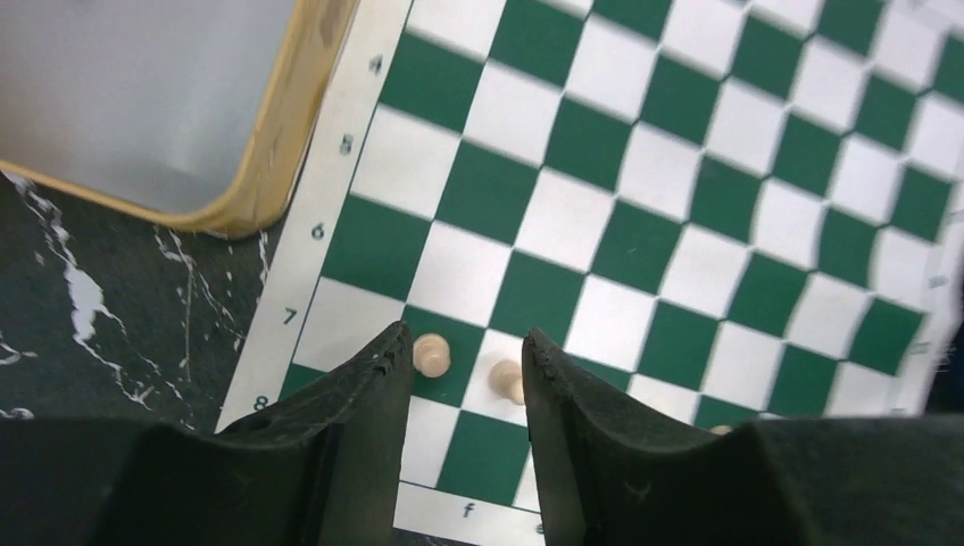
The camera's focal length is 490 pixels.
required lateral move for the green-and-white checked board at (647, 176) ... right
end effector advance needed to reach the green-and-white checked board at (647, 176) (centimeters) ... 10
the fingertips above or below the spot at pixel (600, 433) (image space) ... above
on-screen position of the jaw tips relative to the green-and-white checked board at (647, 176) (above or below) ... below
